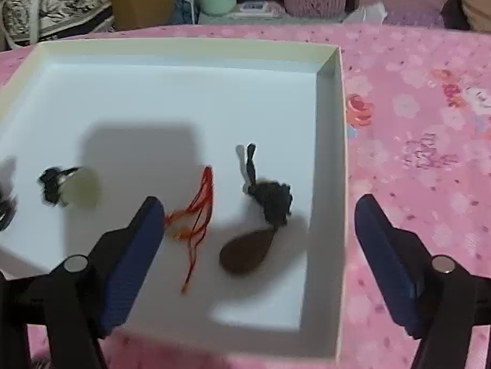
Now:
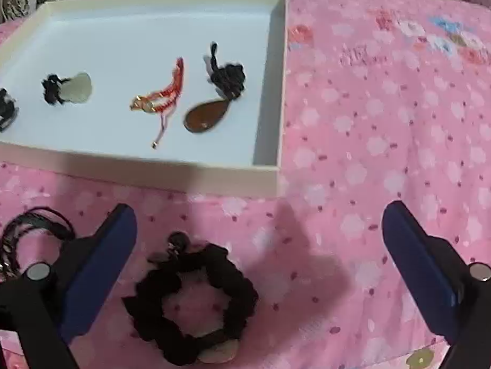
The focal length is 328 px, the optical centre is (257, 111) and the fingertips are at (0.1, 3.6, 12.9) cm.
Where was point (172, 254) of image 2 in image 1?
out of view
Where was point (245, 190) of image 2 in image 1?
[294, 359]
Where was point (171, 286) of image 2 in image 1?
out of view
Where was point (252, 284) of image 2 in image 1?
out of view
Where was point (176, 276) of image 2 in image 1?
out of view
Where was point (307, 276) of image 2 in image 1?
out of view
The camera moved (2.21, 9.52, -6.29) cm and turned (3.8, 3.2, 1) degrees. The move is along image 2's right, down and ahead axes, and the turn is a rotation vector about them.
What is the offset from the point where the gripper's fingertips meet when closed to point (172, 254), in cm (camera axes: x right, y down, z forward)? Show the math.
Same point in image 1: out of view, so can't triangulate
Estimated depth: about 16.1 cm
Right of the camera: about -4.6 cm
Down from the camera: about 7.7 cm
Offset = (right, down, depth) - fingertips = (-4.6, 7.7, 16.1) - (0.1, 3.6, 12.9) = (-4.7, 4.1, 3.2) cm
Would the fingertips close on that exact spot? no
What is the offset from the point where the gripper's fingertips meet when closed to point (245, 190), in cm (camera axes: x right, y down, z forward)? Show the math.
Same point in image 1: (294, 359)
Lens distortion: too large to triangulate
Estimated depth: about 19.2 cm
Right of the camera: about -0.7 cm
Down from the camera: about 4.8 cm
Offset = (right, down, depth) - fingertips = (-0.7, 4.8, 19.2) - (0.1, 3.6, 12.9) = (-0.8, 1.2, 6.3) cm
Would the fingertips close on that exact spot? no
